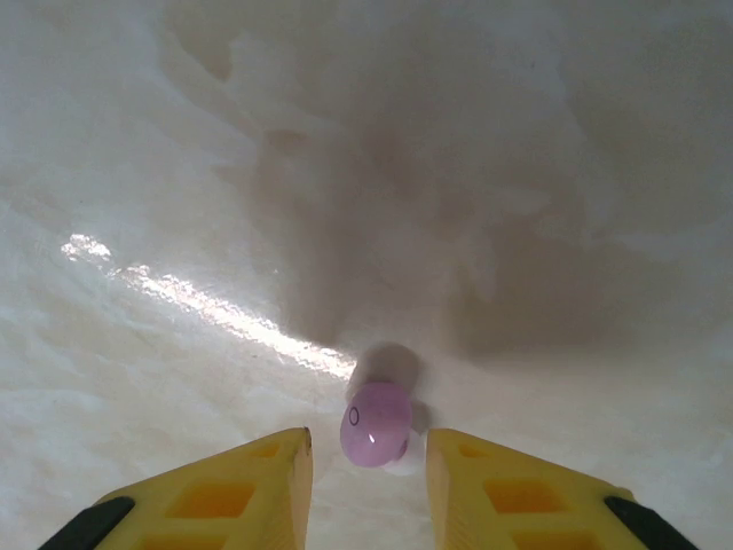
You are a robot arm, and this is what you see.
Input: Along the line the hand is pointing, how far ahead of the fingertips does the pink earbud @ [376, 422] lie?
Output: Roughly 0.7 centimeters ahead of the tips.
